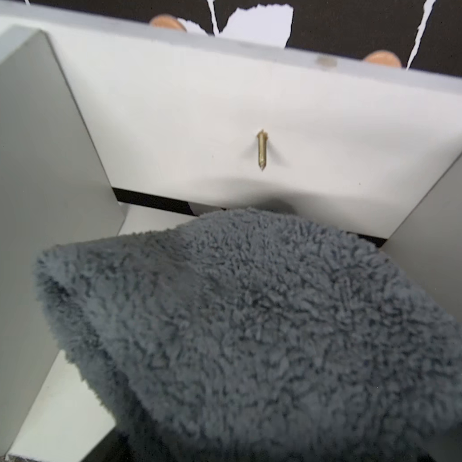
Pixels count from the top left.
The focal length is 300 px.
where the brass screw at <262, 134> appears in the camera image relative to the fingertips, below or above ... above
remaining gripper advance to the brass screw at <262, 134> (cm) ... 8.0
